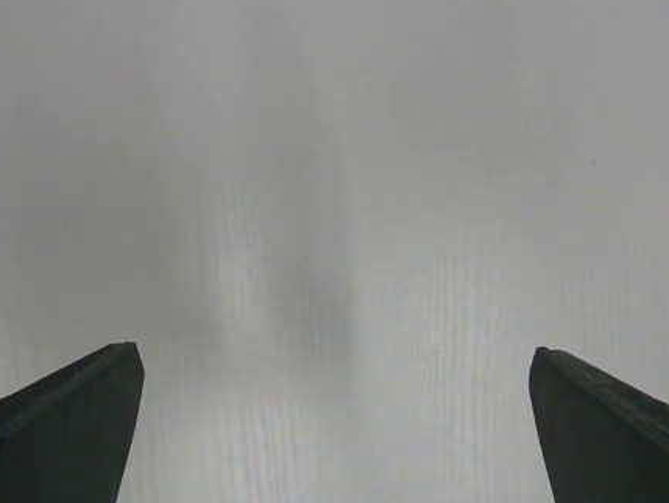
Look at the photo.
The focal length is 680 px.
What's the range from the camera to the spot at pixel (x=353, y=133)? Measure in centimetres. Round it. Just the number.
28
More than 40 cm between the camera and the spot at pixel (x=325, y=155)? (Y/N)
N
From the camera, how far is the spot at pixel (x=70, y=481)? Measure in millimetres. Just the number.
111
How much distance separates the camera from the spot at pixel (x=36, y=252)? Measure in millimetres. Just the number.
252
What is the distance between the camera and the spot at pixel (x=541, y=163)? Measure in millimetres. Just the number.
299
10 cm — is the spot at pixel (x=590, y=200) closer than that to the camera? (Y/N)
N
